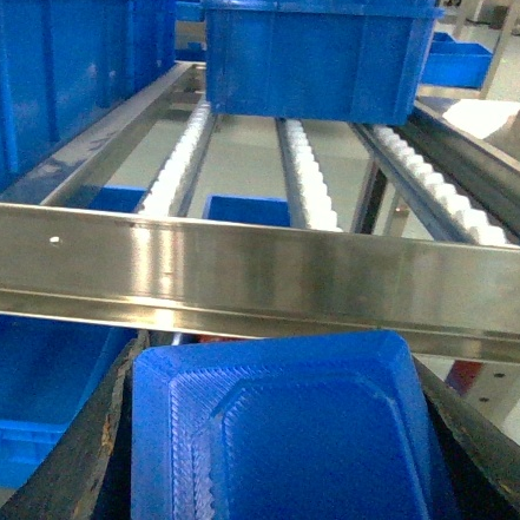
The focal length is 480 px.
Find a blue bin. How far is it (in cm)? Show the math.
Location: (304, 426)
Edge pixels: (133, 425), (430, 425)
Size in the image = 430 - 133 = 297 px
Actual size: about 4.3 cm
Depth = focal length * actual size / size in the image = 480 * 4.3 / 297 = 6.9 cm
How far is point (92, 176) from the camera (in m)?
0.460
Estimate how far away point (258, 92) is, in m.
0.755
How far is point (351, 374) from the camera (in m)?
0.067
